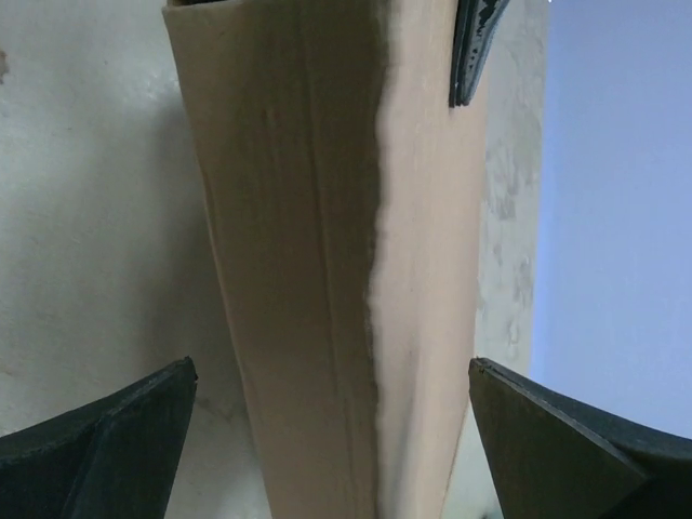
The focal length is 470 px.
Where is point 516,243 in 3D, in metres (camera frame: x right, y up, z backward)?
(0.213, 0.020, -0.591)

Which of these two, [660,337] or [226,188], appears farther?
[660,337]

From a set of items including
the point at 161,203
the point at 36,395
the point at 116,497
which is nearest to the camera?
the point at 116,497

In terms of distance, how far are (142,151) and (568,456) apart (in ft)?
0.77

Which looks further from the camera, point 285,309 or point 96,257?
point 96,257

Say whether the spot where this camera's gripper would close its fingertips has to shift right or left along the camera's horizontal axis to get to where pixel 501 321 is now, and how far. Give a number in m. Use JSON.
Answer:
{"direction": "right", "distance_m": 0.185}

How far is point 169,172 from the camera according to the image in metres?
0.26

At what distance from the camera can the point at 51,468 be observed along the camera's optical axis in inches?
2.73

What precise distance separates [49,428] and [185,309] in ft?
0.58

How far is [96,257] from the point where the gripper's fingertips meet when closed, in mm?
143

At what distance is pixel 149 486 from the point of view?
105 mm

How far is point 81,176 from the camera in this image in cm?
22.2

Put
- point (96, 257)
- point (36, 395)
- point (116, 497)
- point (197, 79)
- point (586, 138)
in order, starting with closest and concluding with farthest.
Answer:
1. point (116, 497)
2. point (197, 79)
3. point (36, 395)
4. point (96, 257)
5. point (586, 138)

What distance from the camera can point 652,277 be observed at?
57.4 centimetres

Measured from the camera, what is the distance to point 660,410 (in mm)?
536

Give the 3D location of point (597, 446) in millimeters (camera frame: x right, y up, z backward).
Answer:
(40, -30, -74)

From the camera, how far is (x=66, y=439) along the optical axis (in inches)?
2.97

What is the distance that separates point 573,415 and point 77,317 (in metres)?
0.21

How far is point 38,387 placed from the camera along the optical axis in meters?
0.20

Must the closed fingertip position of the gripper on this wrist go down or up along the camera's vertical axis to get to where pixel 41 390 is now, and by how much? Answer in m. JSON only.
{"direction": "down", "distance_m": 0.031}

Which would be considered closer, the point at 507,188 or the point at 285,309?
the point at 285,309

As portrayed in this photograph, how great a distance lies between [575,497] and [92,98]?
25.0 cm

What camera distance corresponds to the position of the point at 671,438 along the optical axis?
7.6cm

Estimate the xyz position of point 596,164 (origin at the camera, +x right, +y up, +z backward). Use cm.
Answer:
(34.5, 13.1, -65.1)

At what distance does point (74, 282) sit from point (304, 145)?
6.50 inches

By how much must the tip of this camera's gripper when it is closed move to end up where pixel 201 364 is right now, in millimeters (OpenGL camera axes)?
(-78, -32, -116)

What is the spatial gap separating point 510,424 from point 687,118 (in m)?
0.66
